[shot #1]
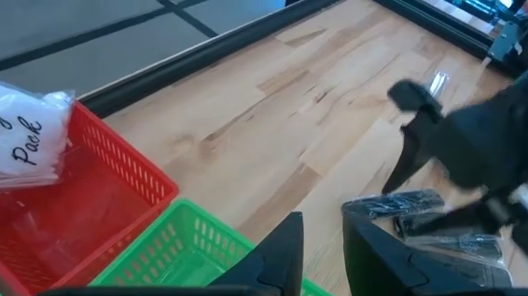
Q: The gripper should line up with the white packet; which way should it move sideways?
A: left
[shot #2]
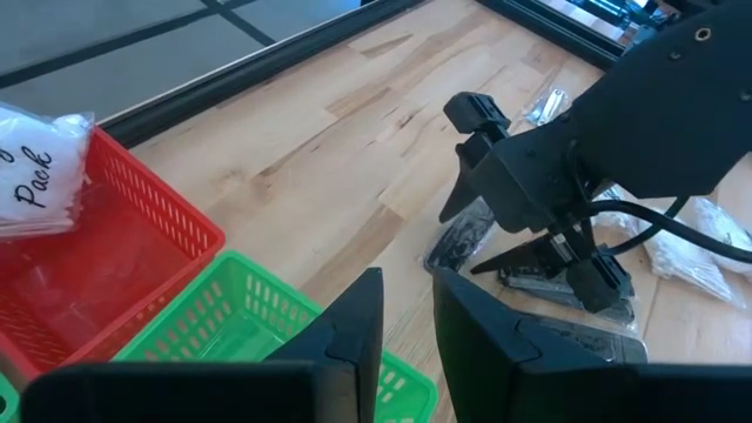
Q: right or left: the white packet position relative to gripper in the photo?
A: left
